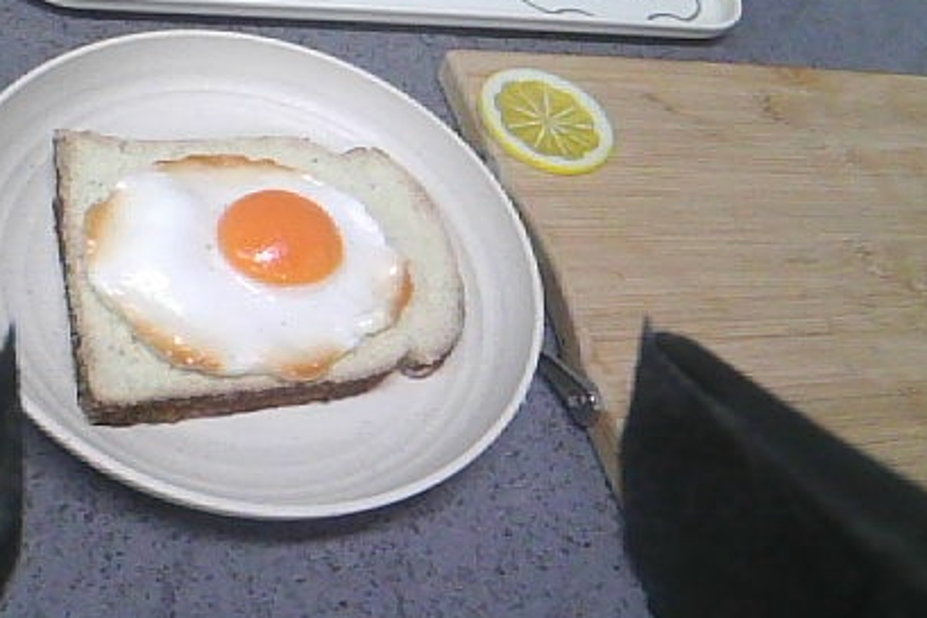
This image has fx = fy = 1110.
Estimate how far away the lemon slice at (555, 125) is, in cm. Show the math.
Physical span ≈ 5.8 cm
Endpoints: (480, 88), (608, 152)
Span in pixels = √((608 - 480)² + (152 - 88)²) = 143 px
Distance = focal length × physical span / span in pixels = 1110 × 5.8 / 143 = 45.0 cm
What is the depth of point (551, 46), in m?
0.520
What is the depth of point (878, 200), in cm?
48.1
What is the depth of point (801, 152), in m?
0.490
